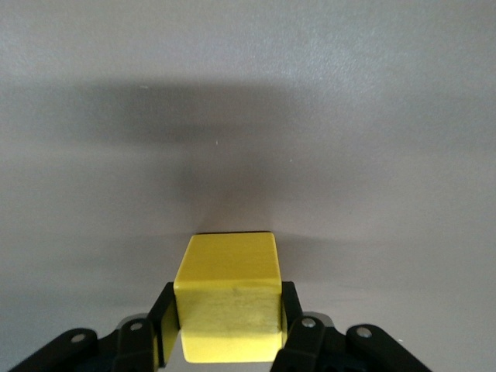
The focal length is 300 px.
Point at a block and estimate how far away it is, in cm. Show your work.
Pixel: (229, 306)
Opposite edges: (176, 304), (281, 293)
Span in the image = sqrt((281 - 176)**2 + (304 - 293)**2) = 106 px
True span ~ 4.8 cm
Depth = focal length * true span / span in the image = 300 * 4.8 / 106 = 13.6 cm
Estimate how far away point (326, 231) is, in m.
0.178
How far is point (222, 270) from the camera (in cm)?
14.3
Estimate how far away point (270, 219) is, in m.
0.176
